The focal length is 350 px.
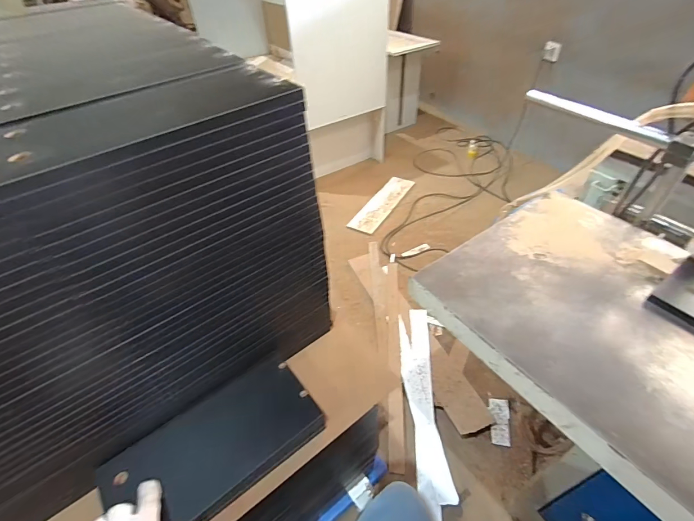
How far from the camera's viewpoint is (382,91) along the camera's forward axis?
1950 millimetres

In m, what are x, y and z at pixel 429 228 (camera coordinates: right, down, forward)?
(0.413, -0.161, 1.753)

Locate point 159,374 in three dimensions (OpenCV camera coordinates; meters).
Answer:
(-0.255, 0.155, 0.479)

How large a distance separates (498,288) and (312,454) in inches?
14.64

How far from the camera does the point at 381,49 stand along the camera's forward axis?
1.789 metres

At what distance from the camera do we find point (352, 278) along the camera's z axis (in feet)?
5.101

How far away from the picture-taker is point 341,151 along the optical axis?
2155mm

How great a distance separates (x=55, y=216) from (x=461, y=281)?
1.505 feet

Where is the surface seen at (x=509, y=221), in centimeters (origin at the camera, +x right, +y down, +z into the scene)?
(26.7, -6.4, 57.8)

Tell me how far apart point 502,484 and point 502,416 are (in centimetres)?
18.3

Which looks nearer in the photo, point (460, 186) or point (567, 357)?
point (567, 357)

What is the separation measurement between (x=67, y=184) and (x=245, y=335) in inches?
12.80

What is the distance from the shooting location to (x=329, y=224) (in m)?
1.775

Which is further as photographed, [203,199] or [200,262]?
[200,262]

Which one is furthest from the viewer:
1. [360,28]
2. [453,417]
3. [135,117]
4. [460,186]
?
[460,186]

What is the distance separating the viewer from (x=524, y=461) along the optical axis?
1.026 meters

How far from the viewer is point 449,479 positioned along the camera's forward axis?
94.0 cm

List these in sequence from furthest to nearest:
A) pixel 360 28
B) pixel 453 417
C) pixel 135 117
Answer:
pixel 360 28, pixel 453 417, pixel 135 117

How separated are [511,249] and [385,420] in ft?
2.510

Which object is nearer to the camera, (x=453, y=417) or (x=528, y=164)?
(x=453, y=417)

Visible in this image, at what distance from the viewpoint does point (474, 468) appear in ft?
3.345

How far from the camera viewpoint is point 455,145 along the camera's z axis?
7.665 feet

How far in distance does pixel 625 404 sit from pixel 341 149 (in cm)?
197.6
